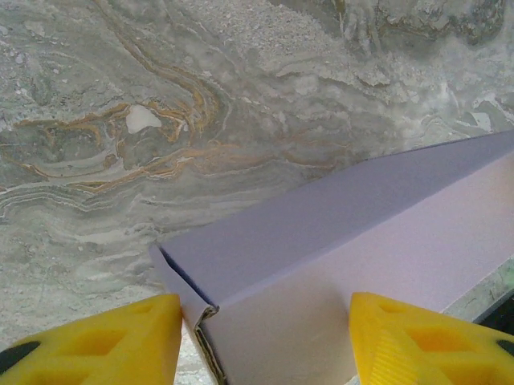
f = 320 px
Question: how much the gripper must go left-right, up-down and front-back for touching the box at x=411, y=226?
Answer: 56 mm to the right / 9 mm up / 34 mm forward

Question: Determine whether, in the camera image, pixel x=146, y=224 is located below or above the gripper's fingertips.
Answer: above

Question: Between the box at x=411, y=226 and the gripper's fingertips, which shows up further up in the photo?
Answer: the box at x=411, y=226

